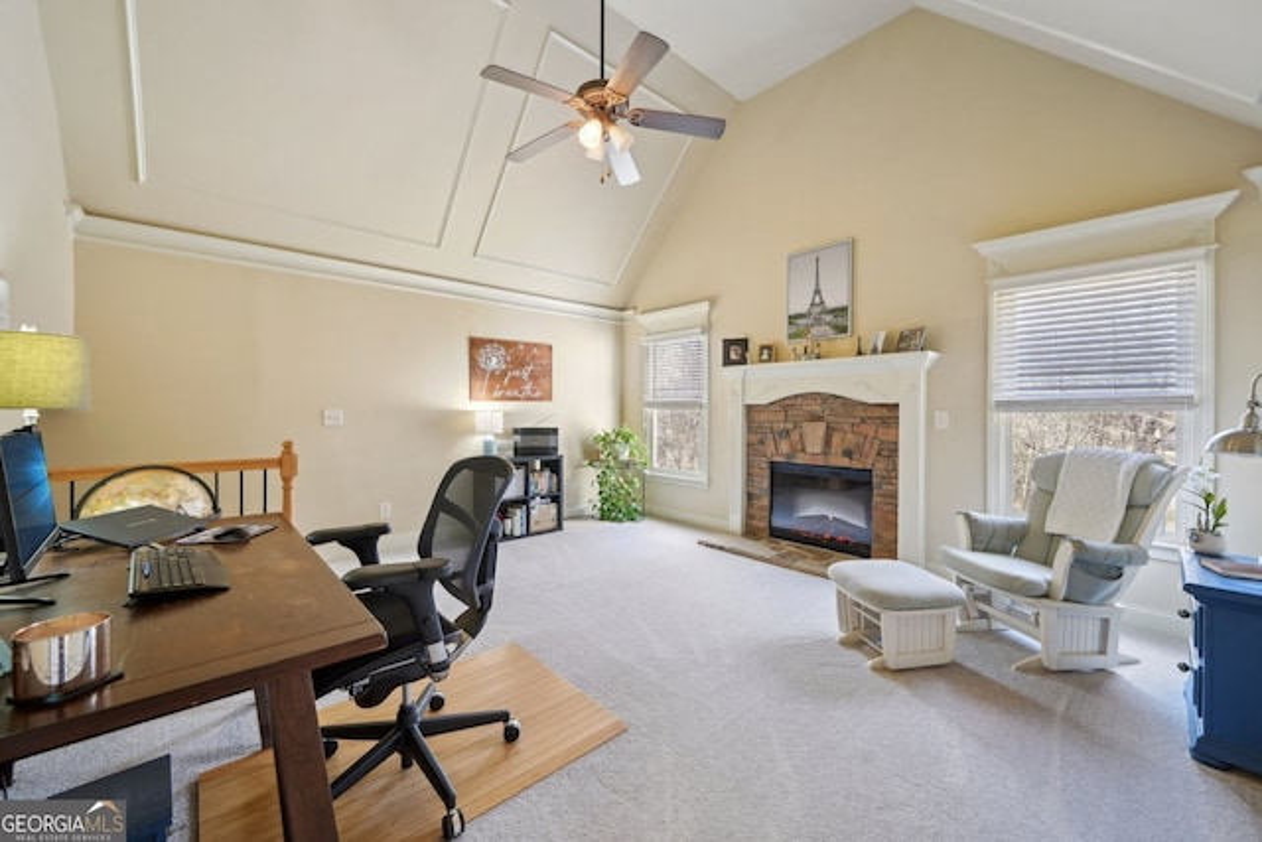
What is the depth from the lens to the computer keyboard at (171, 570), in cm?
130.3
